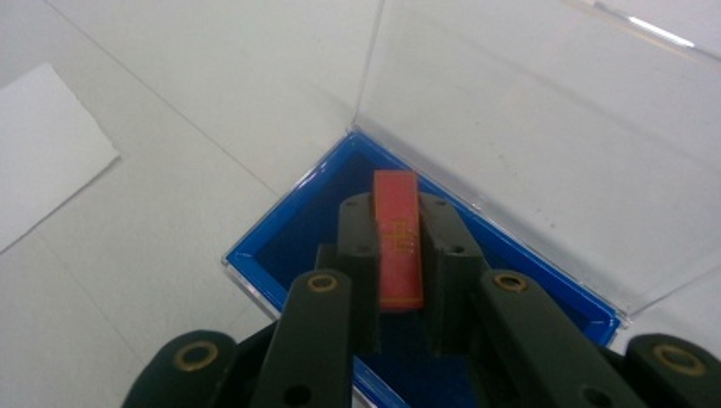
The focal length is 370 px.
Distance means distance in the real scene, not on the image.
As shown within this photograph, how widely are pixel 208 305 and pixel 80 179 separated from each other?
4.04 inches

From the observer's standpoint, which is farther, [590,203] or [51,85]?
[51,85]

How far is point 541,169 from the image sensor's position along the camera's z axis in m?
0.179

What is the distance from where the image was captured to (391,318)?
141mm

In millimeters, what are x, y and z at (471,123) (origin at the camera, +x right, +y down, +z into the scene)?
(58, -42, 192)

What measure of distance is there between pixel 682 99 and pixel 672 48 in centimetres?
3.5

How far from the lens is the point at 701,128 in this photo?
0.183 m

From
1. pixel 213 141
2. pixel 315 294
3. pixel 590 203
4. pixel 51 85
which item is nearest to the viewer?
pixel 315 294

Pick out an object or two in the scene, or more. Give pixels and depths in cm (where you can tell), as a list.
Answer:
- open blue case (281, 243): 15.6 cm
- clear lid (543, 128)
- thin red bar (397, 237): 9.1 cm

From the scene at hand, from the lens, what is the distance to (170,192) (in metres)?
0.187

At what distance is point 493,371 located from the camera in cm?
6.6

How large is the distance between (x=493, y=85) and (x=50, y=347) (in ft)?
0.811

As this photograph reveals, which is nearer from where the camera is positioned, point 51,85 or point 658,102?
point 658,102

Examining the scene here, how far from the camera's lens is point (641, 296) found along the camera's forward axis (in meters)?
0.154

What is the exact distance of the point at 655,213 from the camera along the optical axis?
16.7cm

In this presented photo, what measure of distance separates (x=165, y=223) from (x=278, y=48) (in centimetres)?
12.0

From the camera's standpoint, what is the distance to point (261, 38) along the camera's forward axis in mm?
226

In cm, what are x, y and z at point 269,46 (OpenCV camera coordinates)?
(-5.4, -9.5, 22.2)
